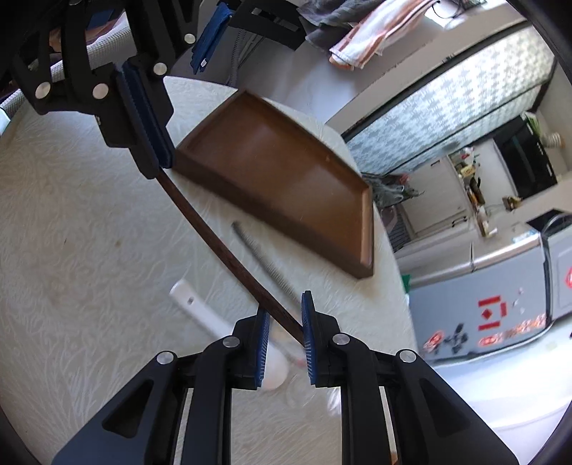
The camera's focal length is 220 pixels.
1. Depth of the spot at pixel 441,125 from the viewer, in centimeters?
Roughly 95.8cm
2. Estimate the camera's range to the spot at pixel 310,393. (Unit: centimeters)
Roughly 19.0cm
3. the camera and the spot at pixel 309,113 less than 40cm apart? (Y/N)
N
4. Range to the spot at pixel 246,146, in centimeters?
Roughly 24.4cm
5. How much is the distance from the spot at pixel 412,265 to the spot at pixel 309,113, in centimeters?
Roughly 97.3cm
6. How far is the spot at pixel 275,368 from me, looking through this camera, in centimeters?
Roughly 18.1cm
